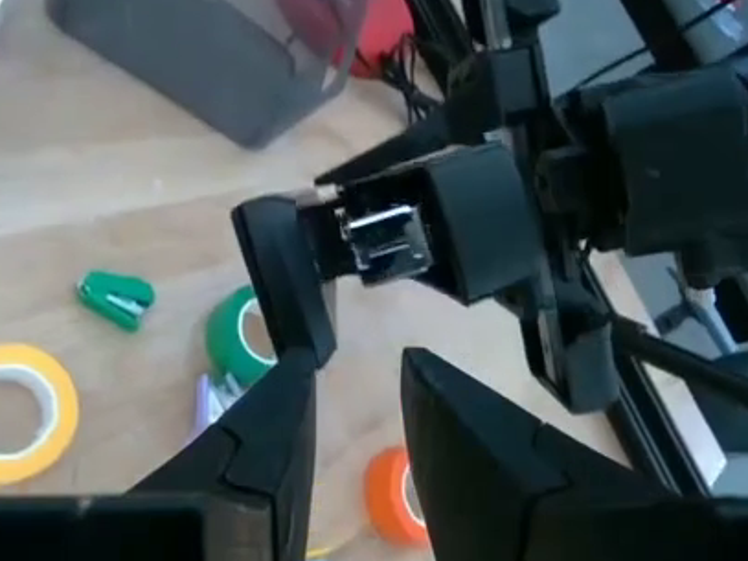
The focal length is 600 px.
Q1. Hey, quick one: which is bigger in the real world, the yellow tape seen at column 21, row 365 or the green clip?
A. the yellow tape
B. the green clip
A1. A

Q2. which way should the yellow tape move sideways to be horizontally centered in the image? choose one please.
A. right
B. left
A2. A

Q3. which way would the green clip have to go, left or right, to be in the middle of the frame horizontally?
A. left
B. right
A3. B

